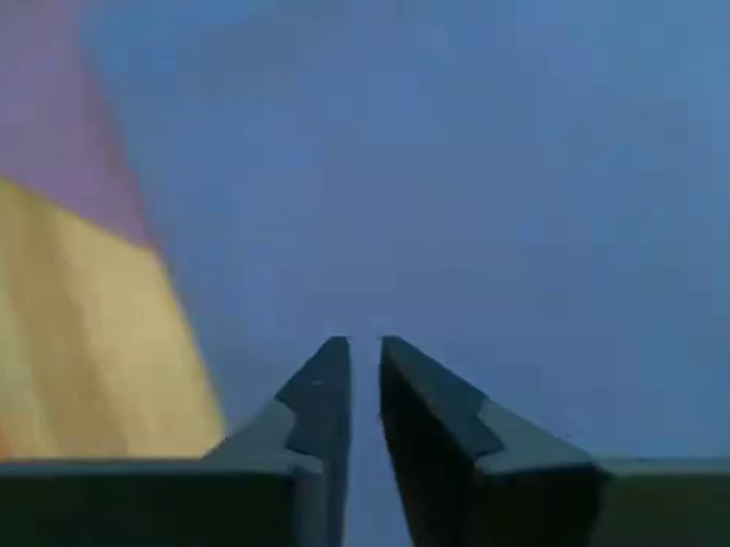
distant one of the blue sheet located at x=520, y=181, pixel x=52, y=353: pixel x=52, y=353
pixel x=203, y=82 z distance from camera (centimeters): 15
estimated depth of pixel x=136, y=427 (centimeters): 15
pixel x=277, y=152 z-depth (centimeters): 14
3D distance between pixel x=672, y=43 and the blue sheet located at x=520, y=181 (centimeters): 5
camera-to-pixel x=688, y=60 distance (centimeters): 12
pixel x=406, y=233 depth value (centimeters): 13
